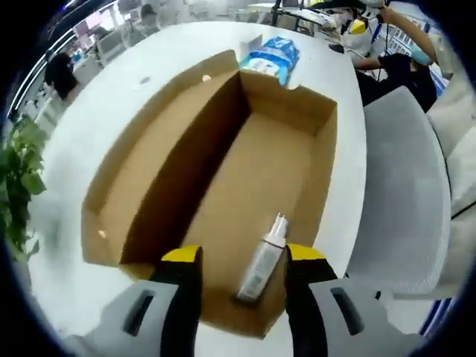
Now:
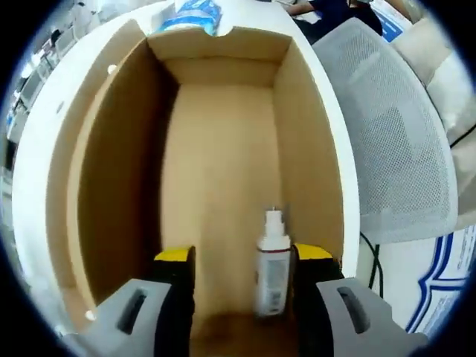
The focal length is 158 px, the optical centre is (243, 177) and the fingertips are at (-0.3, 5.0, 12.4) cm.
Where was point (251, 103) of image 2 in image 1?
[296, 144]
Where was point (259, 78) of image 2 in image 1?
[308, 127]
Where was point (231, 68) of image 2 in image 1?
[291, 114]
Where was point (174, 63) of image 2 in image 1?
[252, 96]
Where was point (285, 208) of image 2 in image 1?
[291, 222]
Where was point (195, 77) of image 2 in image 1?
[264, 111]
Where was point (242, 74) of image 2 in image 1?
[297, 120]
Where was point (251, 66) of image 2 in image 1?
[304, 116]
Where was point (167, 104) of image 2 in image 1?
[238, 123]
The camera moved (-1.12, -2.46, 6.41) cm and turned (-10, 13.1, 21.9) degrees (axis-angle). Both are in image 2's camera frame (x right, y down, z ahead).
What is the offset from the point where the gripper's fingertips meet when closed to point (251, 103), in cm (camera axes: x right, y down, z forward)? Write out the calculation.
In image 1: (296, 144)
Lens distortion: too large to triangulate
Depth by eye ≈ 18.0 cm
Right of the camera ≈ 1.0 cm
Down from the camera ≈ -9.1 cm
From the fingertips = (right, down, depth) - fingertips = (1.0, -9.1, 18.0) - (-0.3, 5.0, 12.4) = (1.3, -14.1, 5.6) cm
Between the fingers? no
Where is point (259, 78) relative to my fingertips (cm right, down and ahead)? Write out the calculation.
In image 1: (308, 127)
Lens distortion: too large to triangulate
Depth by eye ≈ 17.1 cm
Right of the camera ≈ 2.0 cm
Down from the camera ≈ -12.5 cm
From the fingertips = (right, down, depth) - fingertips = (2.0, -12.5, 17.1) - (-0.3, 5.0, 12.4) = (2.3, -17.5, 4.7) cm
Between the fingers? no
